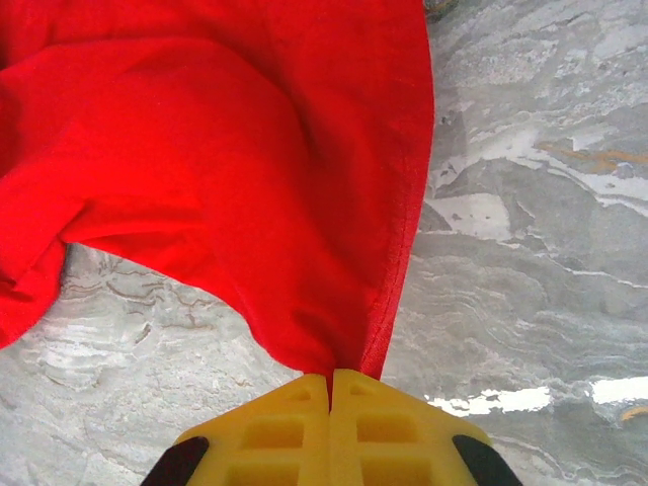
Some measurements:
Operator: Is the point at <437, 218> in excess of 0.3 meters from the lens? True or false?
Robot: false
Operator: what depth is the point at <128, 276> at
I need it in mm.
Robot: 281 millimeters
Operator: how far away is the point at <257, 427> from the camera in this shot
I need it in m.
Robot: 0.071 meters
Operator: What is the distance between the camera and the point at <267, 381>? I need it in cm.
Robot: 23.5 centimeters
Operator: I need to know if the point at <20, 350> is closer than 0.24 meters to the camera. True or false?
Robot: false
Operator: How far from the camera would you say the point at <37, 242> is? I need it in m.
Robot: 0.288 meters
